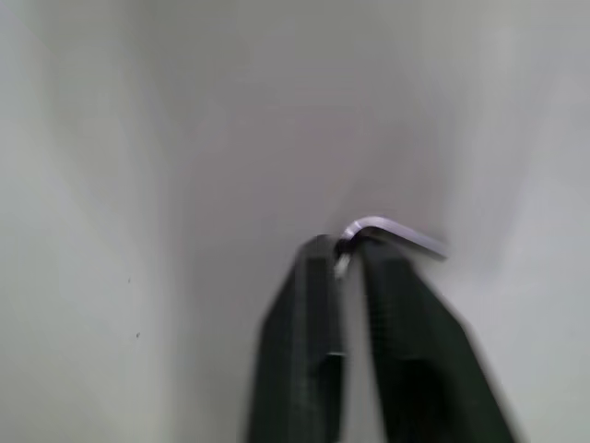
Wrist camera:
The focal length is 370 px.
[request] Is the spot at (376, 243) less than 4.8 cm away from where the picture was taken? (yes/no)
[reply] no
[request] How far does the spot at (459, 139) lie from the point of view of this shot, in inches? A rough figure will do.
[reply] The spot at (459, 139) sits about 4 in away.
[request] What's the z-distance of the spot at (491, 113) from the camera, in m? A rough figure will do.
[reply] Roughly 0.09 m from the viewpoint.
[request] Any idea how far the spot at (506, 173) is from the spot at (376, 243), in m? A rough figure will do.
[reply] That's roughly 0.04 m.
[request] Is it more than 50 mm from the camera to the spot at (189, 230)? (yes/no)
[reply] yes
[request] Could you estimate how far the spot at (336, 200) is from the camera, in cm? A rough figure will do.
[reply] About 10 cm from the camera.
